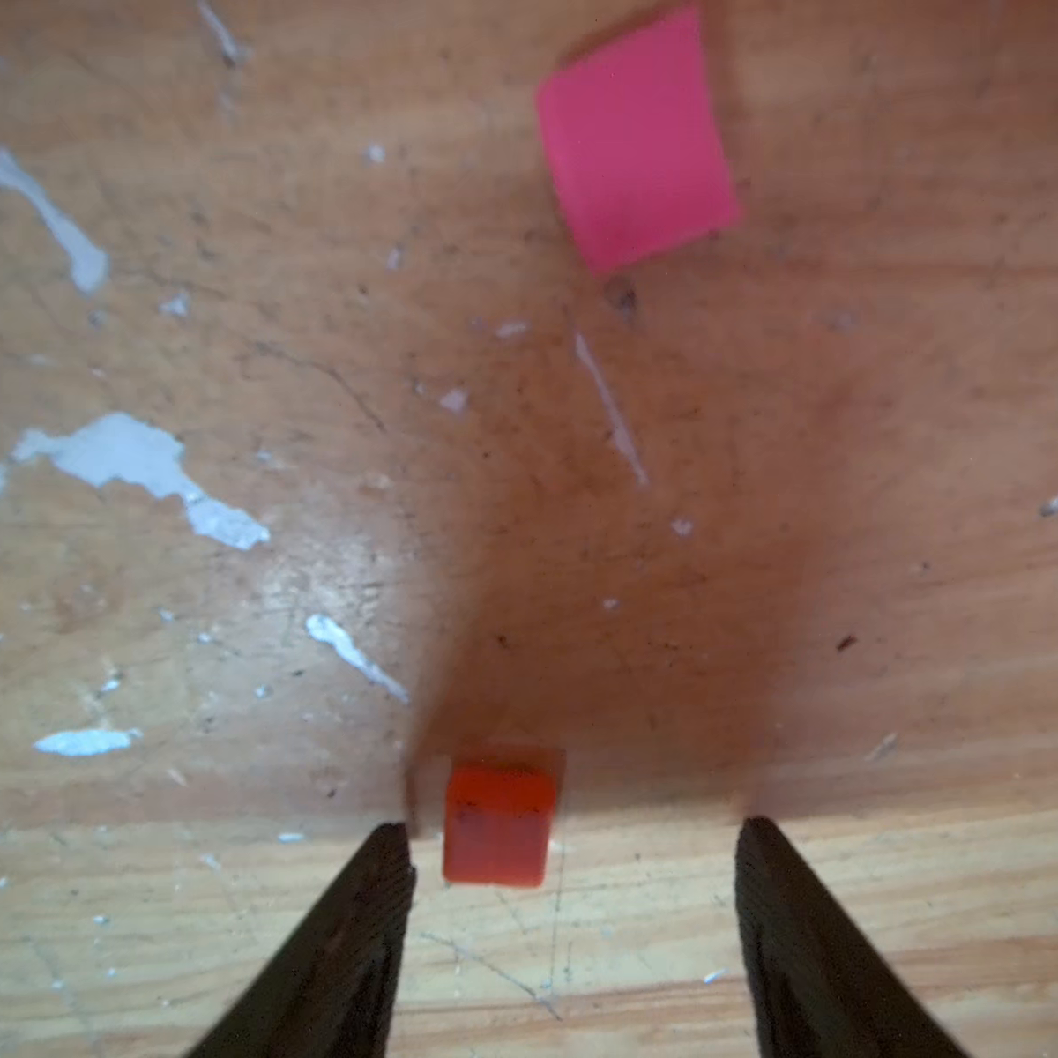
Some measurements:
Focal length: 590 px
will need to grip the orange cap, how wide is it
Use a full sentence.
A gripper closing on the orange cap needs an opening of about 1.7 centimetres.

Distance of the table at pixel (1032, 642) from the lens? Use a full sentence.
In camera coordinates, the table has a depth of 9.3 centimetres.

